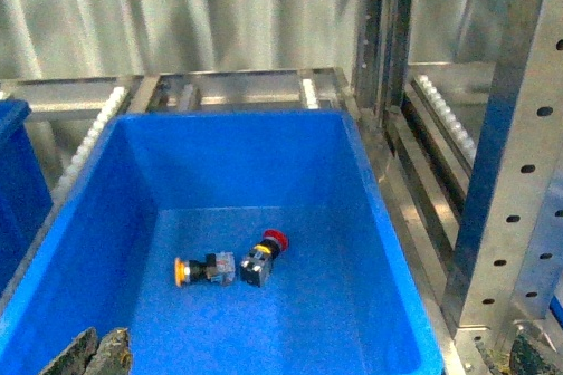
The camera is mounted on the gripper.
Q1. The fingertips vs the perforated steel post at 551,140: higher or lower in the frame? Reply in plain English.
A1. The fingertips are lower in the frame.

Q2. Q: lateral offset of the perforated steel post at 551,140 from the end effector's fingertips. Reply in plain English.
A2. To line the gripper up with the perforated steel post at 551,140, it needs to move 0.20m right.

